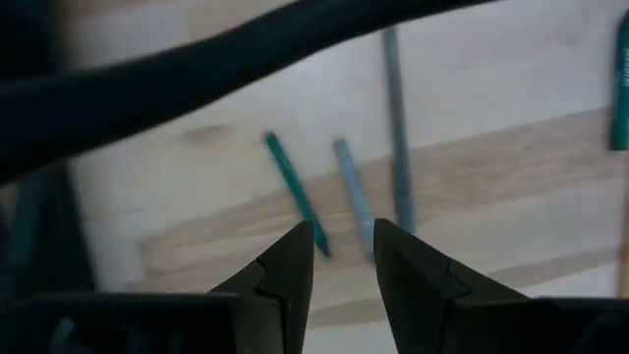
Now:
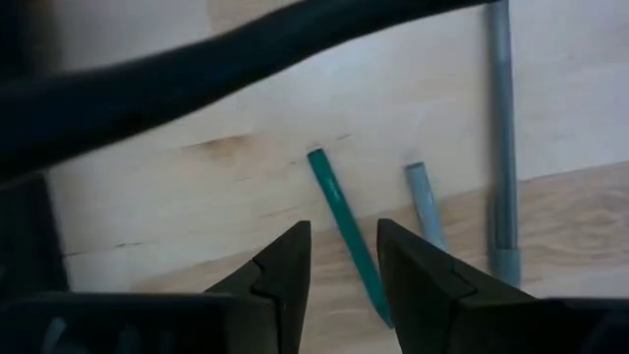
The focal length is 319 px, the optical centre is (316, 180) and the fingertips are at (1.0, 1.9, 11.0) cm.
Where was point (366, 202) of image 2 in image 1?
[307, 170]
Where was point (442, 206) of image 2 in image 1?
[359, 170]
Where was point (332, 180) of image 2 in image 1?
[283, 155]
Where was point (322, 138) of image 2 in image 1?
[276, 125]
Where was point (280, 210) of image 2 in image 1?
[247, 179]
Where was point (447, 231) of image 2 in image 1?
[364, 188]
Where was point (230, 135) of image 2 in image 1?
[209, 126]
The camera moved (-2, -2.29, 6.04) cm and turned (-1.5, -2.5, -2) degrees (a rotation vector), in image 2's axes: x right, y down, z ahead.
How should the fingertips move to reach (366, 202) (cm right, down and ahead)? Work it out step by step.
Match in image 1: (307, 170)
Lens distortion: small
With the camera's turn undone = (307, 170) rotated by (1.5, 2.5, 2) degrees = (321, 162)
Parallax in x = 321 − 366 = -45 px
Pixels from centre = 321 − 316 = 5 px
Depth = (focal length × move right − pixels from centre × move ahead) ÷ parallax = (319 × (-2) − 5 × 6.04) ÷ (-45) = (-638 − 30.2) ÷ (-45) = -668.2 ÷ (-45) = 14.8 cm
Right of the camera = (x − centre x) × depth ÷ focal length = (366 − 316) × 14.8 ÷ 319 = 2.3 cm
Down from the camera = (y − centre y) × depth ÷ focal length = (202 − 180) × 14.8 ÷ 319 = 1.0 cm
From the fingertips = (right, down, depth) − fingertips = (2.3, 1.0, 14.8) − (1.0, 1.9, 11.0) = (1.3, -0.9, 3.8) cm
Would the fingertips close on that exact spot? no
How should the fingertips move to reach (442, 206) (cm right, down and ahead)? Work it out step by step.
Match in image 1: (359, 170)
Lens distortion: small
With the camera's turn undone = (359, 170) rotated by (1.5, 2.5, 2) degrees = (374, 163)
Parallax in x = 374 − 442 = -68 px
Pixels from centre = 374 − 316 = 58 px
Depth = (focal length × move right − pixels from centre × move ahead) ÷ parallax = (319 × (-2) − 58 × 6.04) ÷ (-68) = (-638 − 350.32) ÷ (-68) = -988.32 ÷ (-68) = 14.5 cm
Right of the camera = (x − centre x) × depth ÷ focal length = (442 − 316) × 14.5 ÷ 319 = 5.7 cm
Down from the camera = (y − centre y) × depth ÷ focal length = (206 − 180) × 14.5 ÷ 319 = 1.2 cm
From the fingertips = (right, down, depth) − fingertips = (5.7, 1.2, 14.5) − (1.0, 1.9, 11.0) = (4.7, -0.7, 3.5) cm
Would the fingertips close on that exact spot? no
